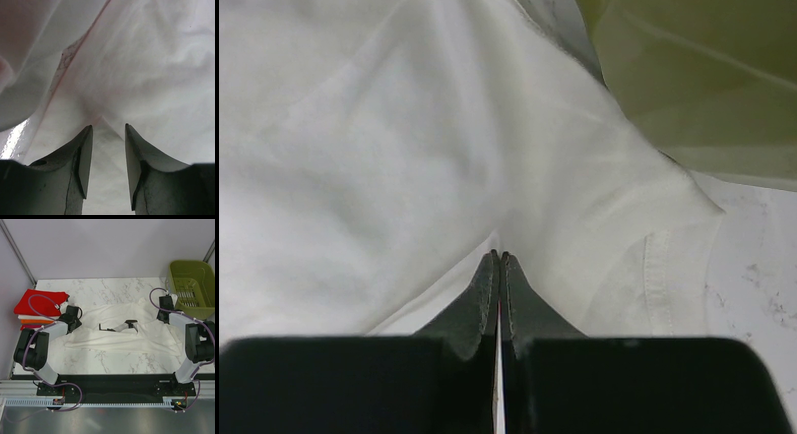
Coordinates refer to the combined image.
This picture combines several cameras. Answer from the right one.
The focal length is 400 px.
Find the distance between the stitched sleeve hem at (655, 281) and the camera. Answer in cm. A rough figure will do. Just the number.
18
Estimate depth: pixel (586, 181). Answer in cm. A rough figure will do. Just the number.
17
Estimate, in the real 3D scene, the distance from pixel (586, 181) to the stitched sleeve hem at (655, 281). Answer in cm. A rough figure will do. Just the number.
6
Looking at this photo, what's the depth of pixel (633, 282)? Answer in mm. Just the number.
183
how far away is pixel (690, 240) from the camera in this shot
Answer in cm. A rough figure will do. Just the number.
18
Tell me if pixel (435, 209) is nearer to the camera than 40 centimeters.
yes
